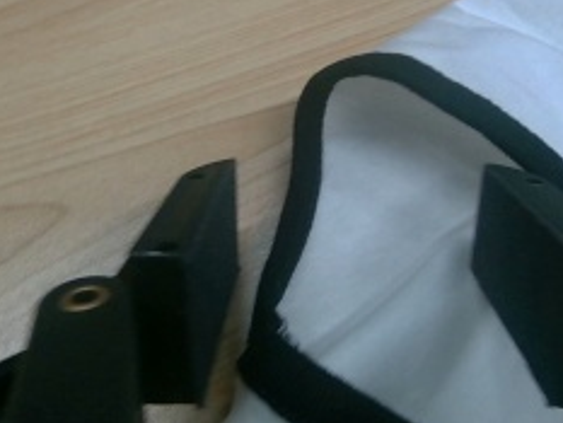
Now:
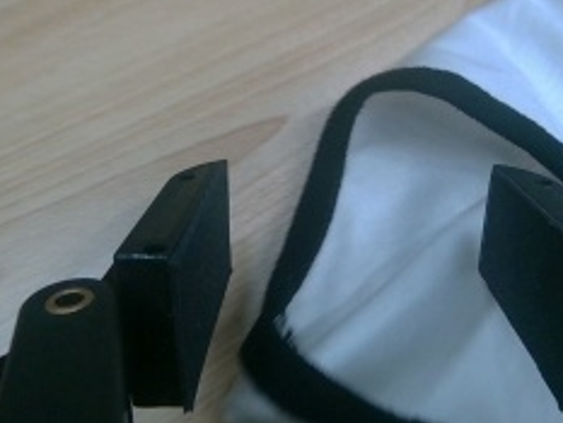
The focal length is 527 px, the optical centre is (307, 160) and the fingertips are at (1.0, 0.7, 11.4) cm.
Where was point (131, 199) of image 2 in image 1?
[197, 154]
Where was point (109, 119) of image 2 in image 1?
[181, 80]
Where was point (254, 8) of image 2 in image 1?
out of view
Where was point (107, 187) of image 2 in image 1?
[175, 141]
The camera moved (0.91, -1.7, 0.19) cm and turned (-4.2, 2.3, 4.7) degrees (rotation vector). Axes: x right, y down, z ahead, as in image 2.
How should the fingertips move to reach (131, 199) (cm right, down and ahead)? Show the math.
Same point in image 1: (197, 154)
Lens distortion: small
Without the rotation = (197, 154) rotated by (4.2, -2.3, -4.7) degrees = (173, 125)
Parallax in y = 125 - 199 = -74 px
Pixels from centre = 125 - 160 = -35 px
Depth = (focal length * move down - pixels from centre * move ahead) / parallax = (527 * (-1.7) - (-35) * 0.19) / (-74) = (-895.9 - (-6.65)) / (-74) = -889.25 / (-74) = 12.0 cm
Right of the camera = (x - centre x) * depth / focal length = (131 - 307) * 12.0 / 527 = -4.0 cm
Down from the camera = (y - centre y) * depth / focal length = (199 - 160) * 12.0 / 527 = 0.9 cm
From the fingertips = (right, down, depth) - fingertips = (-4.0, 0.9, 12.0) - (1.0, 0.7, 11.4) = (-5.0, 0.2, 0.6) cm
Between the fingers? maybe
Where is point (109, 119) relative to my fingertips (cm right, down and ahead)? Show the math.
Same point in image 1: (181, 80)
Lens distortion: small
Without the rotation = (181, 80) rotated by (4.2, -2.3, -4.7) degrees = (149, 51)
Parallax in y = 51 - 119 = -68 px
Pixels from centre = 51 - 160 = -109 px
Depth = (focal length * move down - pixels from centre * move ahead) / parallax = (527 * (-1.7) - (-109) * 0.19) / (-68) = (-895.9 - (-20.71)) / (-68) = -875.19 / (-68) = 12.9 cm
Right of the camera = (x - centre x) * depth / focal length = (109 - 307) * 12.9 / 527 = -4.8 cm
Down from the camera = (y - centre y) * depth / focal length = (119 - 160) * 12.9 / 527 = -1.0 cm
From the fingertips = (right, down, depth) - fingertips = (-4.8, -1.0, 12.9) - (1.0, 0.7, 11.4) = (-5.8, -1.7, 1.5) cm
Between the fingers? no
